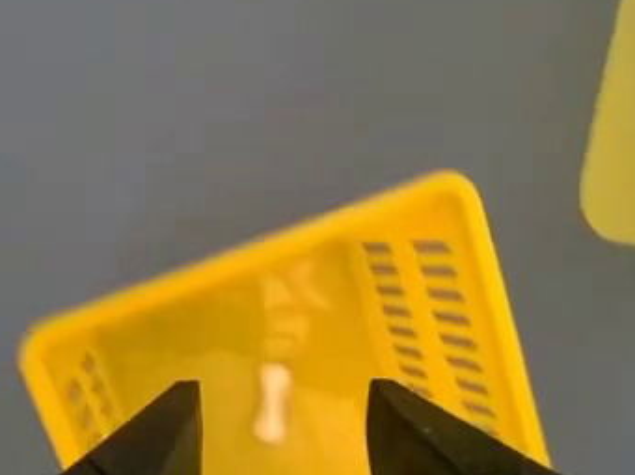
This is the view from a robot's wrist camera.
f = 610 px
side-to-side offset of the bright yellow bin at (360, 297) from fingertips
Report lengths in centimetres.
Right: 3.2 centimetres.
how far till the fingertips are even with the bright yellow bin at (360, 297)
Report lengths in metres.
0.094 metres.
